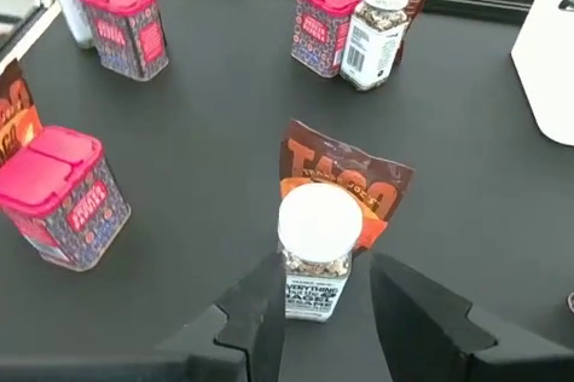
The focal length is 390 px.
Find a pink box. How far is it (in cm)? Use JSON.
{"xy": [53, 190], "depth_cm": 23.5}
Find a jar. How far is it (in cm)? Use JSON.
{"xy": [319, 213], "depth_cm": 21.0}
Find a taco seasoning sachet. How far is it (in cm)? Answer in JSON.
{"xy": [319, 160], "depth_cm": 23.0}
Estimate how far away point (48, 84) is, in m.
0.41
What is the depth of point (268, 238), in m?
0.32
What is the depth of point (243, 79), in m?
0.44
